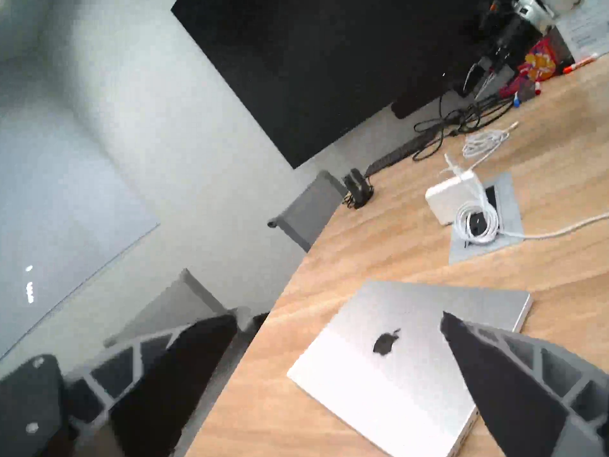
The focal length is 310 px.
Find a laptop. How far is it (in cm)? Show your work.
Pixel: (381, 367)
Edges: (359, 433), (454, 287)
Span in pixels = √((454 - 359)² + (433 - 287)²) = 174 px
Physical span ≈ 21.7 cm
Depth = focal length × physical span / span in pixels = 310 × 21.7 / 174 = 38.7 cm
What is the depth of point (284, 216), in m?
1.151
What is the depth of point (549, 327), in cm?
29.7
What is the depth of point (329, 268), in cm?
79.8
